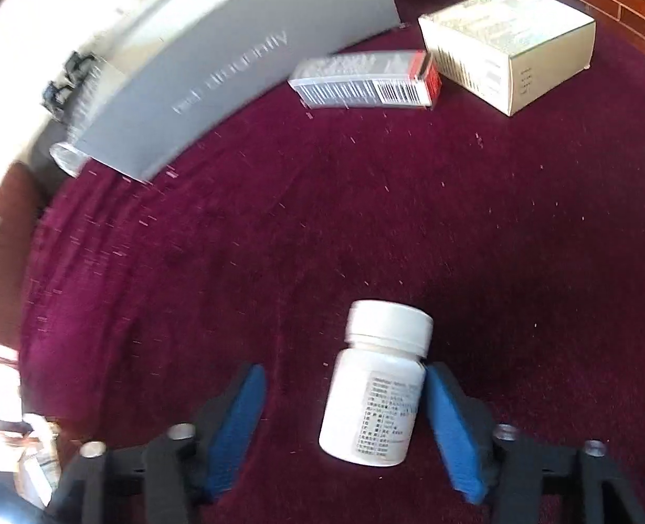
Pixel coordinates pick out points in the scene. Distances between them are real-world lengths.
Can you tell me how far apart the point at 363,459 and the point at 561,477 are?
6.3 centimetres

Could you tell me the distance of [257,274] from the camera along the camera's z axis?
0.581 ft

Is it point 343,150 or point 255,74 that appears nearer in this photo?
point 343,150

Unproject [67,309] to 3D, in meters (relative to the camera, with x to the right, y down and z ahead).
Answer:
(-0.303, 0.047, 0.292)

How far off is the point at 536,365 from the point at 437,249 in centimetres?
6.7

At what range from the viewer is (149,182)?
0.280m

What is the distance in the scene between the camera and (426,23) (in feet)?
0.486

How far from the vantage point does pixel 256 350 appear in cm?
15.9

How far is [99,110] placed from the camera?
0.185 m

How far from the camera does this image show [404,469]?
10.8 cm

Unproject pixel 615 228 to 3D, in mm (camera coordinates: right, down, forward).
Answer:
(133, -19, 102)

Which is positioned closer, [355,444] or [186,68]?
[355,444]

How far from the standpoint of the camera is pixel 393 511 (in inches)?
4.03

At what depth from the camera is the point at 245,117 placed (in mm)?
245

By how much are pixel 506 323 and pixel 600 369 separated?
0.048 m

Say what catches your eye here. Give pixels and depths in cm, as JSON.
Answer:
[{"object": "small red-and-white carton", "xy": [366, 81], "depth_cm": 16.7}, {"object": "cream box", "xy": [509, 42], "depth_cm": 11.5}, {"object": "long grey box", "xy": [231, 63], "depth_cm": 20.3}, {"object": "white pill bottle", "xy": [379, 388], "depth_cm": 9.7}, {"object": "maroon cloth", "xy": [515, 257], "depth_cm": 12.2}]

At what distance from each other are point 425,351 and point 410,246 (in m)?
0.055
